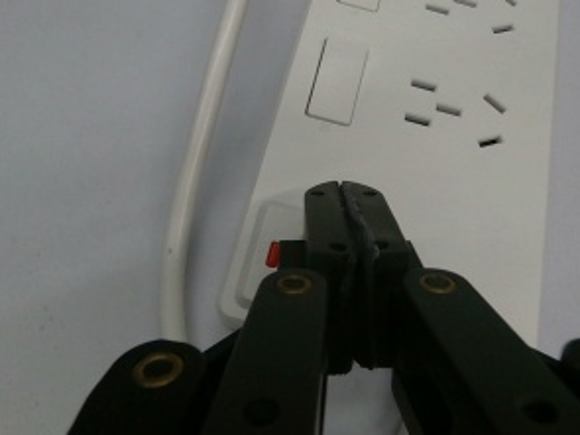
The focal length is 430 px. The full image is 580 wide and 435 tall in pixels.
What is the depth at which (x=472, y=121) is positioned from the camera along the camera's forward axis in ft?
0.425

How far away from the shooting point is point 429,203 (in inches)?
4.76

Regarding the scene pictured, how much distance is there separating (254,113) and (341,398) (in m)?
0.099

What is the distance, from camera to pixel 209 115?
0.436 ft

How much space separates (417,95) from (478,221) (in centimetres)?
4.3

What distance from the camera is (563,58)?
16.8 cm

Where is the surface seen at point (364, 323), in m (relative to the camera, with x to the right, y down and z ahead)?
(0.014, 0.020, 0.080)

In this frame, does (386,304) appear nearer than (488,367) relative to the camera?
No

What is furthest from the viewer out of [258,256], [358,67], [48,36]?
[48,36]

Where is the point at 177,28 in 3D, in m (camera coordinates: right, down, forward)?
(-0.042, -0.071, 0.161)

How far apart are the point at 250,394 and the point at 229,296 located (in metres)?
0.059

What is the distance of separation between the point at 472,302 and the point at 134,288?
0.102 meters

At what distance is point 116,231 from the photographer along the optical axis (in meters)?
0.139

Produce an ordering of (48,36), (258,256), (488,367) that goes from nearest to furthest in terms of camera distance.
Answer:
1. (488,367)
2. (258,256)
3. (48,36)

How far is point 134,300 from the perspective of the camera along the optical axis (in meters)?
0.133

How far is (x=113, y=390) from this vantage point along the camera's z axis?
0.185 feet

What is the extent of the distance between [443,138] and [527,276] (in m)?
0.046

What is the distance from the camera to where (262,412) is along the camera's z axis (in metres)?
0.052

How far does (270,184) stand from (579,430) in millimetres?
90

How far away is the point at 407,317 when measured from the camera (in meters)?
0.072

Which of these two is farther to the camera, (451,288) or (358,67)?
(358,67)

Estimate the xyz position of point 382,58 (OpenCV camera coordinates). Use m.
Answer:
(0.030, -0.051, 0.134)
